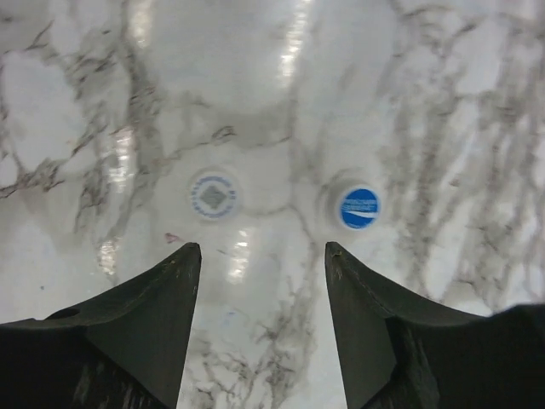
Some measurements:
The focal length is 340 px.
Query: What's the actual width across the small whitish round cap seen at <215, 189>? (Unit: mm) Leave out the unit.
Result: 30
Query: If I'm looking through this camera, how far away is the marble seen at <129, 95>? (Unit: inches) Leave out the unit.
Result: 6.9
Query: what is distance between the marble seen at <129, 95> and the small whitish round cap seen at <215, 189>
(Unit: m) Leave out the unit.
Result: 0.067
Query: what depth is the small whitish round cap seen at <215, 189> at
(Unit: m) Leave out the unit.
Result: 0.195
